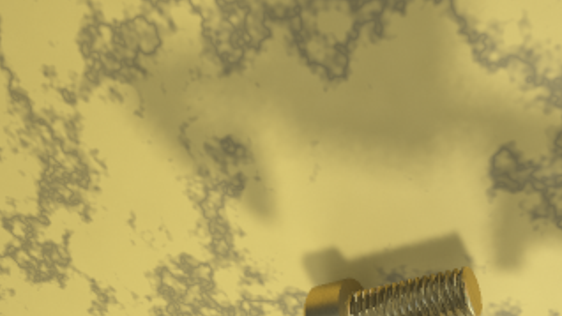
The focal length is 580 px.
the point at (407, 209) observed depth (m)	0.17
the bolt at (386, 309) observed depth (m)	0.17
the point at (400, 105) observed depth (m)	0.16
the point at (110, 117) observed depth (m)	0.20
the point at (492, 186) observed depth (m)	0.16
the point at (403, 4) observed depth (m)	0.15
